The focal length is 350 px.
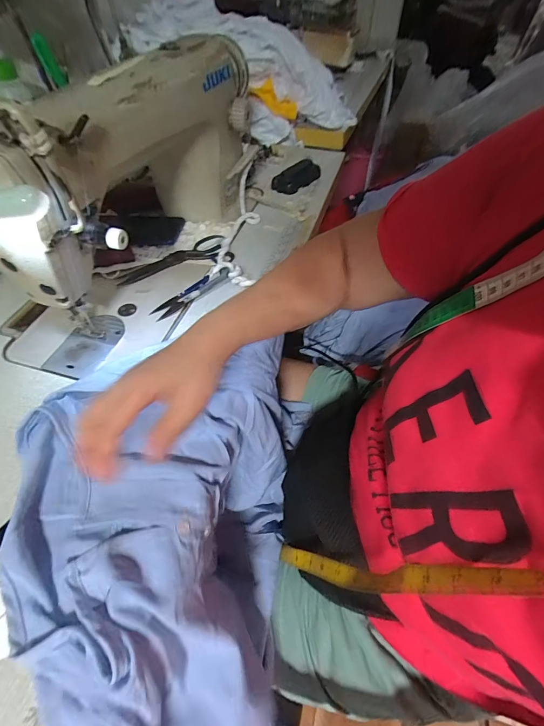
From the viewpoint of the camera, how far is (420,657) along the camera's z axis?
330 millimetres

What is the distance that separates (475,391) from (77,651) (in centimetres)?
31.9

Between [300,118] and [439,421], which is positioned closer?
[439,421]

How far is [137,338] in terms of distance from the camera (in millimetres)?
427

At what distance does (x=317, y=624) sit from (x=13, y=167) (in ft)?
1.677

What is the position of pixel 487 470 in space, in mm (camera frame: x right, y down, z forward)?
(136, 68, 222)

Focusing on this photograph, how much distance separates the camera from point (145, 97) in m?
0.381

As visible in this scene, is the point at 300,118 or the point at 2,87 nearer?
the point at 2,87

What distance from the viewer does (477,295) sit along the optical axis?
0.820ft

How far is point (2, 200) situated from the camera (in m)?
0.238

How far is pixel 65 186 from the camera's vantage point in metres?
0.283

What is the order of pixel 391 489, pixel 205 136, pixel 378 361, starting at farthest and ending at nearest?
pixel 378 361
pixel 205 136
pixel 391 489

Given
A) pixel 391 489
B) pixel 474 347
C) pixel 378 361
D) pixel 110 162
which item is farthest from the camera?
pixel 378 361

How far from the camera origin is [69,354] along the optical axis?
41.5 centimetres

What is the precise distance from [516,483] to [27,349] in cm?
49.0

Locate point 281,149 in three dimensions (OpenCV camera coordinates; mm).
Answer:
(23, -495, 817)

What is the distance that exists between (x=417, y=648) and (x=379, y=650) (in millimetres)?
42

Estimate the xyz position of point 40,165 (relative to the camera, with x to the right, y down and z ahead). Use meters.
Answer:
(-0.179, -0.153, 0.272)

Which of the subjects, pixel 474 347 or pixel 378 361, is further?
pixel 378 361

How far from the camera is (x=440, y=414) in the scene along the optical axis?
0.256 metres

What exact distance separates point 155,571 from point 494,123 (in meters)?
1.460

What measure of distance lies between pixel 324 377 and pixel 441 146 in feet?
3.458

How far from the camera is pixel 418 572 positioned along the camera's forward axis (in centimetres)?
23.6
